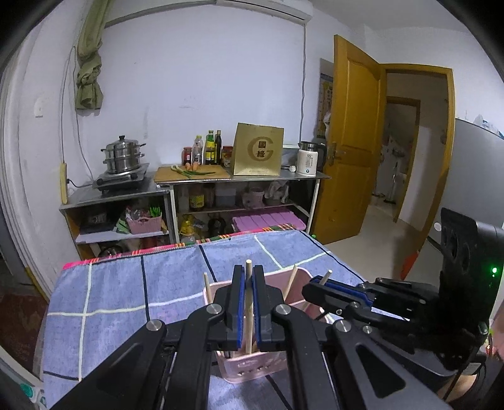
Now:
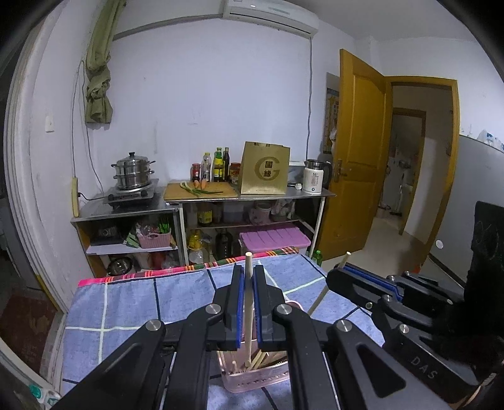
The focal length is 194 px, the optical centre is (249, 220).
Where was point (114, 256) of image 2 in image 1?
[104, 245]
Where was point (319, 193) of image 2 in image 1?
[313, 175]
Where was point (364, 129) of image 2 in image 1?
[359, 113]
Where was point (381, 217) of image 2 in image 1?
[375, 204]
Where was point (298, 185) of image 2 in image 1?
[292, 167]
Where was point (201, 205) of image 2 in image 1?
[192, 188]
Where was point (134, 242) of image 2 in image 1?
[124, 228]
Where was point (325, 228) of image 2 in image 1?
[320, 212]
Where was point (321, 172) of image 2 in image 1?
[316, 153]
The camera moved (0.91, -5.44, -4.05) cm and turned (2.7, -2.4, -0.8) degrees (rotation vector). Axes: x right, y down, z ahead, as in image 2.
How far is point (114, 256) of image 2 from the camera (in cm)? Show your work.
Same point in image 1: (104, 245)
Lens distortion: too large to triangulate
Depth by eye ≈ 119.6 cm
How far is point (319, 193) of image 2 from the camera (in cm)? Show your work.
Same point in image 1: (313, 175)
Lens distortion: small
Corrected for the turn = (313, 175) rotated by (-2.7, 2.4, 0.8) degrees = (322, 185)
Disparity in y = 185 − 193 = -8 px, too small to triangulate
Depth by eye ≈ 132.4 cm
